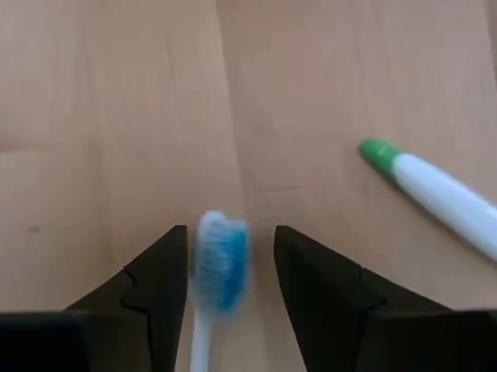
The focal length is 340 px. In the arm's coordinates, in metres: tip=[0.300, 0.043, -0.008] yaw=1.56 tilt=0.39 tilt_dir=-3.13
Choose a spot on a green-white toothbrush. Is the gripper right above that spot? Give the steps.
Green-white toothbrush: at (454, 210)
Going straight down, the gripper lands at: (235, 239)
Gap right in the picture ≈ 0.073 m
Gap up in the picture ≈ 0.010 m
Picture right, in the arm's axes = (cos(yaw), sin(yaw)) = (cos(1.56), sin(1.56)) = (0.011, 1.000)
Picture up, in the arm's axes = (-sin(yaw), cos(yaw)) = (-1.000, 0.011)
Move = gap right * picture right + gap up * picture up = 0.073 * (0.011, 1.000) + 0.010 * (-1.000, 0.011) = (-0.009, 0.073) m
New position = tip + move = (0.300, 0.043) + (-0.009, 0.073) = (0.291, 0.116) m
Distance to move = sqrt((-0.009)^2 + 0.073^2) = 0.074 m
Lined up (within 0.02 m)? 0.074 >= 0.02, so no
